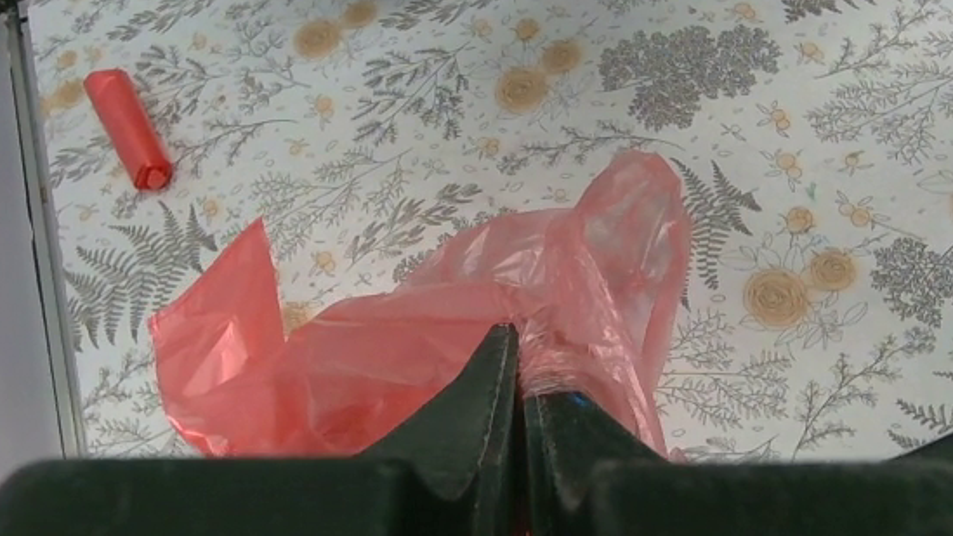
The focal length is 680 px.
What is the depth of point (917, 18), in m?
0.490
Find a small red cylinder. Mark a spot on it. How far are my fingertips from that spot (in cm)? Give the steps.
Where the fingertips would meet: at (520, 340), depth ≈ 14.9 cm
Small red cylinder: at (110, 87), depth ≈ 54.2 cm
Ahead = object depth - fingertip depth = 54.2 - 14.9 = 39.3 cm
Right of the fingertips ≈ -33.4 cm
Down from the fingertips ≈ -15.5 cm
Straight-line distance = sqrt(ahead^2 + right^2 + down^2) = sqrt(39.3^2 + (-33.4)^2 + (-15.5)^2) = 53.9 cm
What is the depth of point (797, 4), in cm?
50.8
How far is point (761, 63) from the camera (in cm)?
49.5
